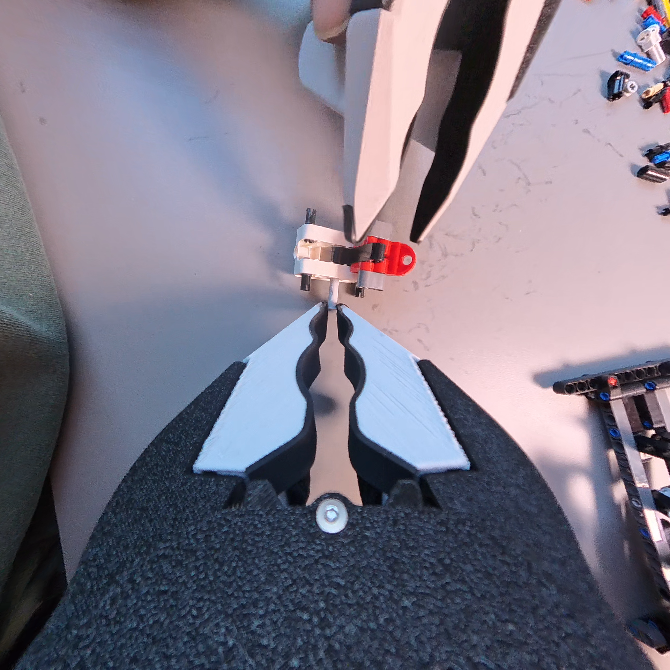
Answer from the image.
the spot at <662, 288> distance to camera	7.3 inches
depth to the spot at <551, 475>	6.8 inches
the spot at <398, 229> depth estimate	6.5 inches
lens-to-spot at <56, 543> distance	5.5 inches
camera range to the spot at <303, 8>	6.3 inches
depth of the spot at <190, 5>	6.0 inches
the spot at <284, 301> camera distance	6.1 inches
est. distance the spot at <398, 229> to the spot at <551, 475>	6.9 inches
